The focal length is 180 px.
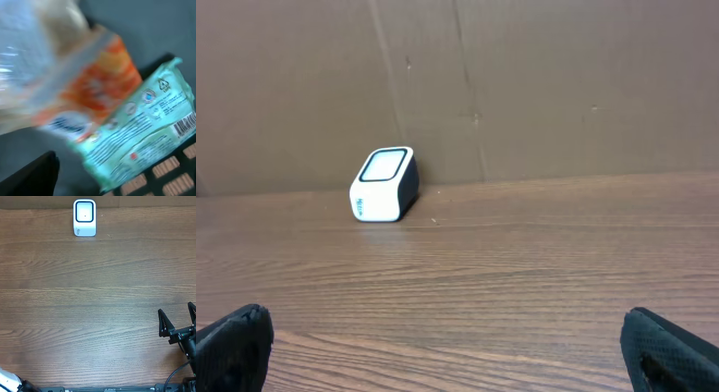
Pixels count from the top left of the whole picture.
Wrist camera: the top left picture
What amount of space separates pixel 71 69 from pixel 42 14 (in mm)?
39

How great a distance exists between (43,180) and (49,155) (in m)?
0.011

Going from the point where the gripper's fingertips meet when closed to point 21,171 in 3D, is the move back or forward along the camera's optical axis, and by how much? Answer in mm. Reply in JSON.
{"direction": "back", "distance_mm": 20}

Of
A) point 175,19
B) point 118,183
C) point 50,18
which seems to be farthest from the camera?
point 118,183

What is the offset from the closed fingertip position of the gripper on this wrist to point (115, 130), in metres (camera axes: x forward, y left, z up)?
(0.047, -0.004, 0.008)

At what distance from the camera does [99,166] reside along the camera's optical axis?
15.0 centimetres

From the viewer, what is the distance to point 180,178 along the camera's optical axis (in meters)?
0.146

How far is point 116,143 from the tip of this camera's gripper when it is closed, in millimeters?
50

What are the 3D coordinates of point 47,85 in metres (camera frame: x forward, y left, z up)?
(0.122, 0.033, 0.008)

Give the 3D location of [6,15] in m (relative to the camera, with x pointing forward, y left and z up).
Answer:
(0.115, 0.056, 0.050)

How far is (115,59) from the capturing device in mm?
123

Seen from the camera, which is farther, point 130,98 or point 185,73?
point 185,73

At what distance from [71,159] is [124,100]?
0.295 feet

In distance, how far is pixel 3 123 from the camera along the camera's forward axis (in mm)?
146

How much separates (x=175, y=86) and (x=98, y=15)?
3.28 inches

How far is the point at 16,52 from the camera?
0.390 feet

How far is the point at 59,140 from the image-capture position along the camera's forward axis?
0.176 metres

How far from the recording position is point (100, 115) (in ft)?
0.445

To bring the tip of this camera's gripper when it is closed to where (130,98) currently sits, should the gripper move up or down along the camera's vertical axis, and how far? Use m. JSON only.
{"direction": "up", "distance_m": 0.033}

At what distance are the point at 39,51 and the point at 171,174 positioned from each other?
0.148 meters

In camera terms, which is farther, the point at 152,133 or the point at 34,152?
the point at 34,152

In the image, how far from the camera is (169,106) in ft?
0.463

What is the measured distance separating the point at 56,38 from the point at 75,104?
4.6 centimetres

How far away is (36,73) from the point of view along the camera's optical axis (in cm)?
12.2

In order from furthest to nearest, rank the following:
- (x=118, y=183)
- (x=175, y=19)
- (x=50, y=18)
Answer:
(x=118, y=183), (x=175, y=19), (x=50, y=18)

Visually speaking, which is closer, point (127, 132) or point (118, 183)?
point (127, 132)

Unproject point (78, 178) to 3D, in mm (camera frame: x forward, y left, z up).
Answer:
(191, 20, -86)
